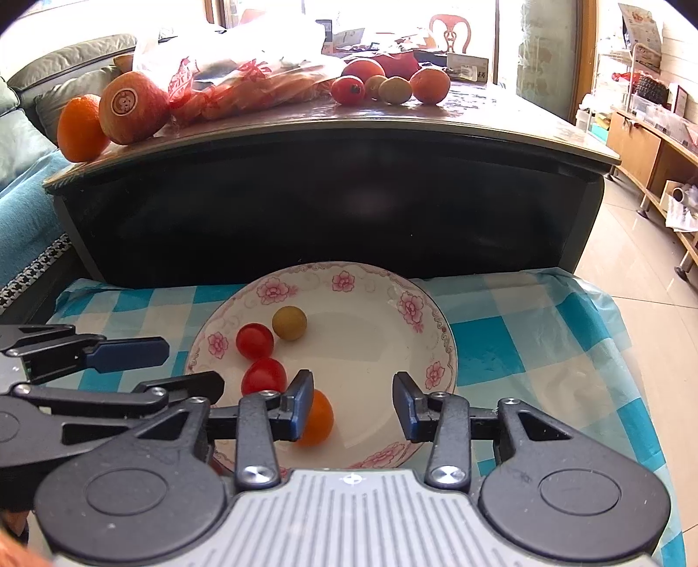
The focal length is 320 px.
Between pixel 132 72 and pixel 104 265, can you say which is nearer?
pixel 132 72

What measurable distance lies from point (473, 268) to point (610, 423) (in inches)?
7.15

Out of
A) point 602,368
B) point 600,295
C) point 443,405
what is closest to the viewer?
point 443,405

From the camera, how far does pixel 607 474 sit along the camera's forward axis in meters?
0.04

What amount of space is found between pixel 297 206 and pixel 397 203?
0.266 feet

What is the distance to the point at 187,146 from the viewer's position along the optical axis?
224 millimetres

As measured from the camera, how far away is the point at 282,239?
0.909ft

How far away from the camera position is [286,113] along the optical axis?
0.765ft

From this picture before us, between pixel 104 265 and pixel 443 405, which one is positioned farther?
pixel 104 265

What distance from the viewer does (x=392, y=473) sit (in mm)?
54

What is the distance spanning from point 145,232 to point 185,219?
0.06m

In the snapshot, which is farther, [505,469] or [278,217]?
[278,217]

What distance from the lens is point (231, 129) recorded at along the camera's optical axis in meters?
0.21

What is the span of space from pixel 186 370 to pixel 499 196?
267mm

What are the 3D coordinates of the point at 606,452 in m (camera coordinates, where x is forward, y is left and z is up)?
(0.049, -0.055, -0.032)

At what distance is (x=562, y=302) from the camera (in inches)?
9.65

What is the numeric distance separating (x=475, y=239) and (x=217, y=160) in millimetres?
227

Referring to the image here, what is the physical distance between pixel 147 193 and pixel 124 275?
14.1cm

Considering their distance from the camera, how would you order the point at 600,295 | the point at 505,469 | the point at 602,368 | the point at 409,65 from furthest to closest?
the point at 409,65
the point at 600,295
the point at 602,368
the point at 505,469

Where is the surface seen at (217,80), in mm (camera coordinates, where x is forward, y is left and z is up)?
(232, 125, 208)

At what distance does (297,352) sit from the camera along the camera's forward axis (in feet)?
0.78

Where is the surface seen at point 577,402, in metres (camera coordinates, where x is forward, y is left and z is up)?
(0.182, -0.160, -0.070)

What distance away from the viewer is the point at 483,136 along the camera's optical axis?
18.9 centimetres
